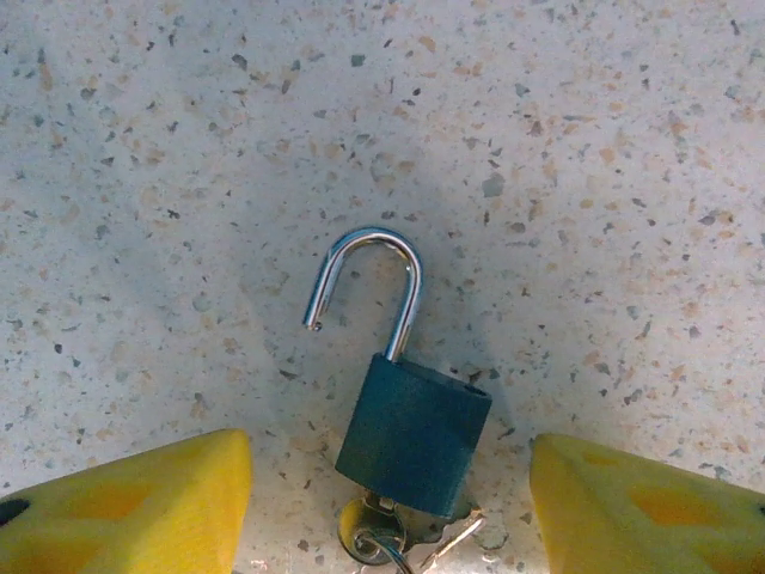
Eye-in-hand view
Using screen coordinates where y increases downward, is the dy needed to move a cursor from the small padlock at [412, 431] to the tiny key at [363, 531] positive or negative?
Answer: positive
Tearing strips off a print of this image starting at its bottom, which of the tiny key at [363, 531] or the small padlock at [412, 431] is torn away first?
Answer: the tiny key
